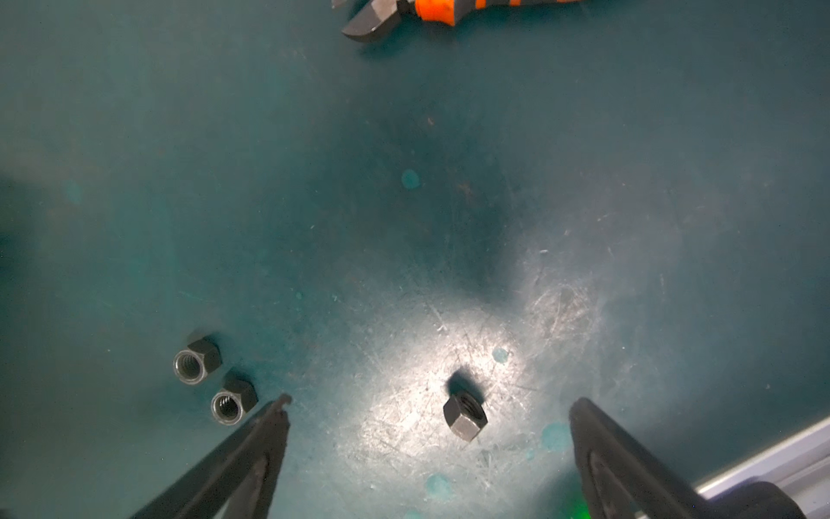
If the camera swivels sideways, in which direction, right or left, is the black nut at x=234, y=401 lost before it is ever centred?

Right

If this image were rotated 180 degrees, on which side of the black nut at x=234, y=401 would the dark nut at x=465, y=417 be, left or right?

Left

